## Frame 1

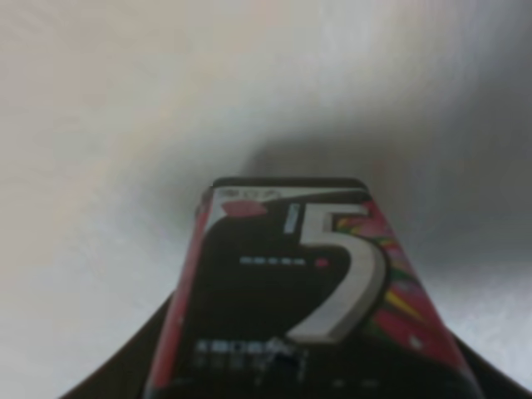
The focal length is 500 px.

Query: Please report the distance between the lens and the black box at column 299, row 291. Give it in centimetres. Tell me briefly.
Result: Looks like 8.4 cm.
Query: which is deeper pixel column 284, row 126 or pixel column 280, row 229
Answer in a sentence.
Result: The more distant is pixel column 284, row 126.
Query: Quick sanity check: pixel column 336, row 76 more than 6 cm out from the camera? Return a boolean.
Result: True
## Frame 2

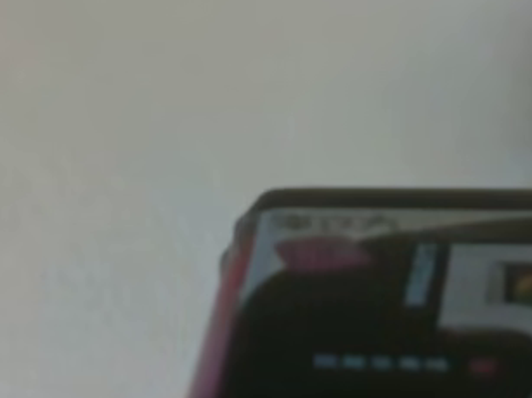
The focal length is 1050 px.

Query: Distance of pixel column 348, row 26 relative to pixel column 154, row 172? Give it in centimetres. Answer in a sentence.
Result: I get 5.8 cm.
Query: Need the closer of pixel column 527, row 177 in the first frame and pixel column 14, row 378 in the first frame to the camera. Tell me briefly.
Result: Going with pixel column 527, row 177 in the first frame.
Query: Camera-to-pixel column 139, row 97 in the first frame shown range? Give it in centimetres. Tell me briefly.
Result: 12.3 cm or so.
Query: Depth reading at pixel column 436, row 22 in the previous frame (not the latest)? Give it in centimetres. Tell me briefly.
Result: Approximately 11.2 cm.
